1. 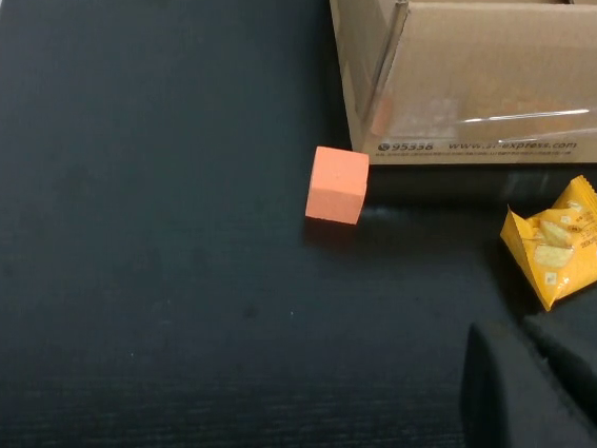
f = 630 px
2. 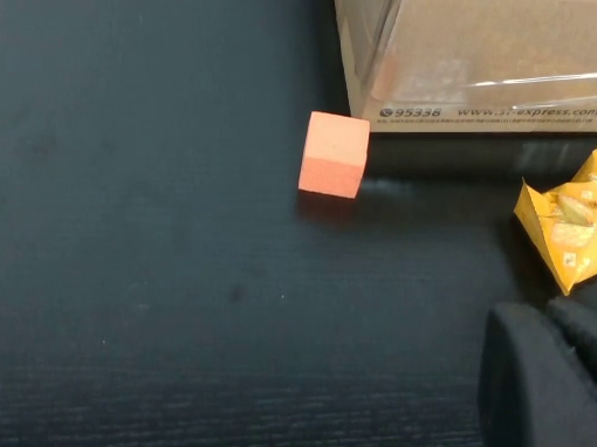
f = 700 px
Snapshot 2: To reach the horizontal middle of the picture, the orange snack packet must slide left.
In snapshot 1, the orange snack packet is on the right.
